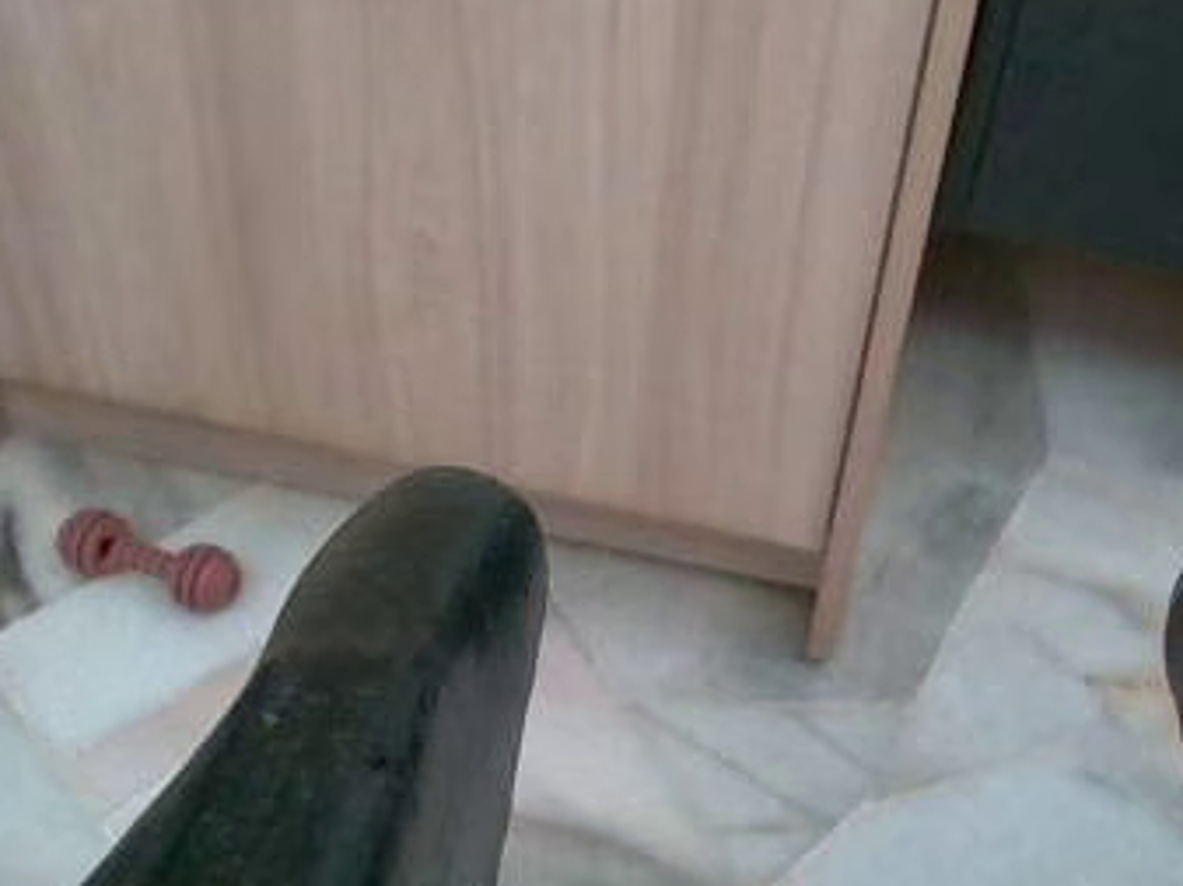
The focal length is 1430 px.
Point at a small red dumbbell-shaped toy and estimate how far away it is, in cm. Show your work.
Location: (99, 544)
Edge pixels: (62, 532), (241, 591)
Size in pixels = √((241 - 62)² + (591 - 532)²) = 188 px
Physical size ≈ 11.3 cm
Distance = focal length × physical size / size in pixels = 1430 × 11.3 / 188 = 86.0 cm
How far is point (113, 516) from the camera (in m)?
0.842
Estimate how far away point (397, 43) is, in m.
0.645
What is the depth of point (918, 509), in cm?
97.2
